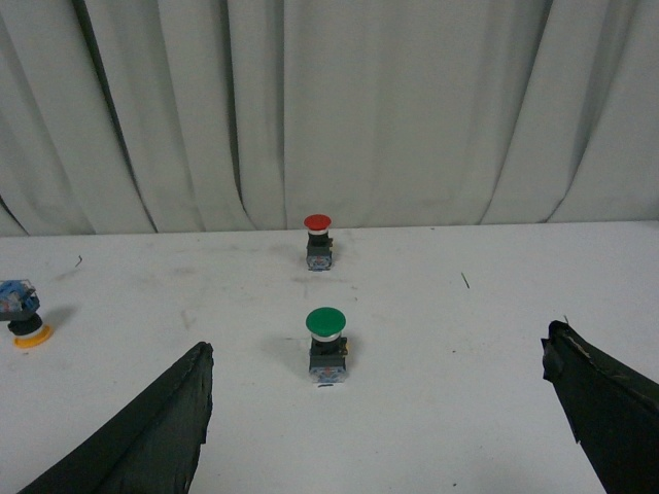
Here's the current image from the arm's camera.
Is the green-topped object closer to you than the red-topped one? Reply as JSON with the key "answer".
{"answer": "yes"}
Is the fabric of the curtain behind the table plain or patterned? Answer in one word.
Plain
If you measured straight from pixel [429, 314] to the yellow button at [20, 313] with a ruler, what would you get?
about 0.472 meters
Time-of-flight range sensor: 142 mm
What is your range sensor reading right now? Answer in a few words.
142 mm
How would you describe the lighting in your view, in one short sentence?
The scene is evenly lit with soft, faint shadows.
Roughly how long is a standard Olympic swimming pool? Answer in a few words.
50 metres
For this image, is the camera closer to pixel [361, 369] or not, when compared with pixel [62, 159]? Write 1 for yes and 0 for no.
1
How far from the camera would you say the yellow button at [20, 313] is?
about 0.448 meters
